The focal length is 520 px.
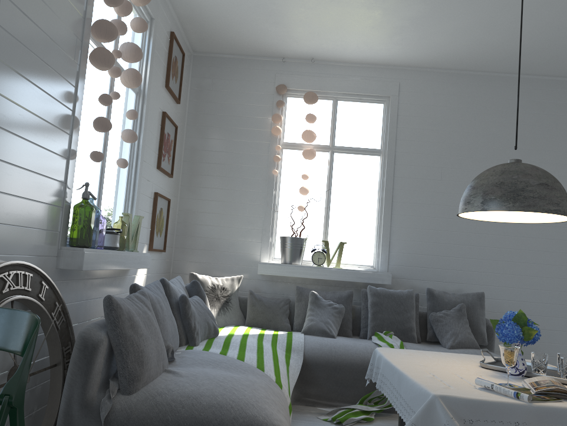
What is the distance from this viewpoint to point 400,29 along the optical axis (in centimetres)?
532

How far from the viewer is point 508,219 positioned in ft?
10.6

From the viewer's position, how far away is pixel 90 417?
2490mm

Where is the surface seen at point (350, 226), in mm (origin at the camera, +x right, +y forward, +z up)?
(792, 6194, -157)

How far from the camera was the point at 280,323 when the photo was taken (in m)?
5.49

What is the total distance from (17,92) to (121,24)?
1.29 metres

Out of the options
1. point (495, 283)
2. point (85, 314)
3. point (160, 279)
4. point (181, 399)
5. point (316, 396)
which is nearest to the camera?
point (181, 399)

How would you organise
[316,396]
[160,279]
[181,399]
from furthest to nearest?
1. [316,396]
2. [160,279]
3. [181,399]

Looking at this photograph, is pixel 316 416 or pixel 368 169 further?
pixel 368 169

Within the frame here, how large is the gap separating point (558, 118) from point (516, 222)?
3.70 meters

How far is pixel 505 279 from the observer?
19.8 ft

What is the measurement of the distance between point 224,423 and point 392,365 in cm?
102

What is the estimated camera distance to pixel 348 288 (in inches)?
238

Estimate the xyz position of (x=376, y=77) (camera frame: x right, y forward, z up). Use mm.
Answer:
(1120, 6297, 1622)

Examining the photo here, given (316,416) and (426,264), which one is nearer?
(316,416)

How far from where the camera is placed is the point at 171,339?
3600 mm

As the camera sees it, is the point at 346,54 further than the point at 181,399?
Yes

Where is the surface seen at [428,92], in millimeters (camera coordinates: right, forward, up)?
(1732, 6264, 1437)

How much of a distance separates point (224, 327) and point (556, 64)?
4644 mm

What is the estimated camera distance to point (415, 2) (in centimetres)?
477

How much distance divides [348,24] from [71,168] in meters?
3.31

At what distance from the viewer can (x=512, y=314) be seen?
9.58ft

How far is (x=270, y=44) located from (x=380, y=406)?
13.1 ft
